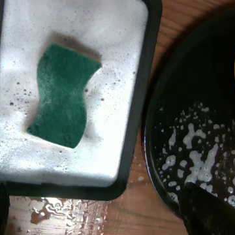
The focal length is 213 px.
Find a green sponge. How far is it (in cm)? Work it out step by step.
Location: (64, 96)
Opposite edges: (50, 141), (73, 50)
Apparent size = sqrt((73 - 50)**2 + (141 - 50)**2) = 94 px
True size ~ 11.6 cm
Distance from the camera = focal length * true size / apparent size = 213 * 11.6 / 94 = 26.3 cm
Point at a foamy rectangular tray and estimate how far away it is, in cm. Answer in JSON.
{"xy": [53, 190], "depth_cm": 28.9}
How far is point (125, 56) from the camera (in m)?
0.280
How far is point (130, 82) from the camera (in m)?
0.287
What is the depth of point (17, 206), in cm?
30.4
